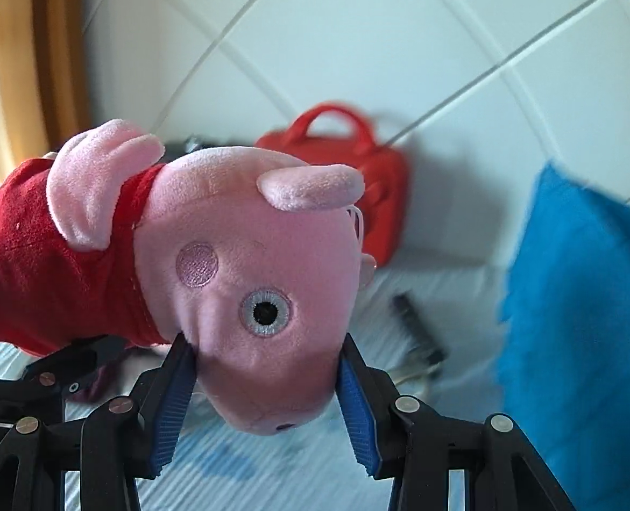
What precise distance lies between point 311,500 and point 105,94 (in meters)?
1.05

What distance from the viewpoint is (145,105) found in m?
0.74

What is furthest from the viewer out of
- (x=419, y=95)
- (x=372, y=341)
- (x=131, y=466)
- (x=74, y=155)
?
(x=419, y=95)

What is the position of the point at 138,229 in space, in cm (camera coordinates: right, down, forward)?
(-5.5, -0.8, 9.3)

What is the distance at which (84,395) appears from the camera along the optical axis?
331 mm

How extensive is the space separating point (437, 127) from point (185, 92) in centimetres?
58.0

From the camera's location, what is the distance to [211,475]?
29.8cm

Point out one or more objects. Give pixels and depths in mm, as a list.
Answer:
- red case [389, 187]: 534 mm
- bed [248, 504]: 274 mm
- white wall [432, 21]: 492 mm
- pig [248, 285]: 94 mm

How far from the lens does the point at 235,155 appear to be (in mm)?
96

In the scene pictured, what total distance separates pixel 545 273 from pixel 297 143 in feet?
1.44

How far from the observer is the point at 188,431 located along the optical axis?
341mm

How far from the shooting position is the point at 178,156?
0.66 metres

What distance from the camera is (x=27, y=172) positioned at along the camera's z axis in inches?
3.66

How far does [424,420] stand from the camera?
0.07 metres

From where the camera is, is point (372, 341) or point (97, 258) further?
point (372, 341)

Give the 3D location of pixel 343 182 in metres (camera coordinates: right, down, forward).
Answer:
(0.008, -0.019, 0.087)

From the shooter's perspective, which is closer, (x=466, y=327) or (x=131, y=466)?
(x=131, y=466)

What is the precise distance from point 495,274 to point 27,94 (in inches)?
52.93
